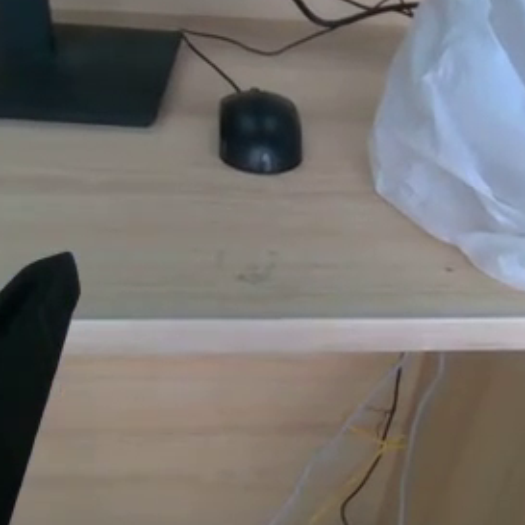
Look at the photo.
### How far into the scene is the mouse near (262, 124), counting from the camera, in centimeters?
37.7 cm.

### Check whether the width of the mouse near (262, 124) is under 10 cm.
Yes.

